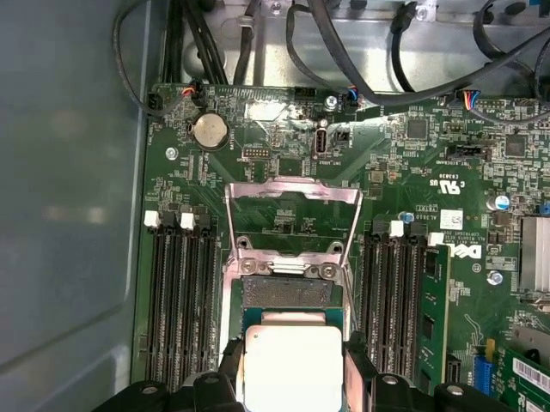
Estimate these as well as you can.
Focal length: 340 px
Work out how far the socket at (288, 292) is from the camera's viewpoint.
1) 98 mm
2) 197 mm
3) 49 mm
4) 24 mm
2)
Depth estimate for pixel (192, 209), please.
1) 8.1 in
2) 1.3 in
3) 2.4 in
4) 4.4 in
1)
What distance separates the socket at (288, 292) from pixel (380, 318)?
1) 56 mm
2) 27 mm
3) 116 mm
1)
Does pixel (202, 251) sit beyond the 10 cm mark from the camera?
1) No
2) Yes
2)
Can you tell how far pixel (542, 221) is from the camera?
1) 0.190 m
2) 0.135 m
1)
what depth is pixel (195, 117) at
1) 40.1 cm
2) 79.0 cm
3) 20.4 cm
3)
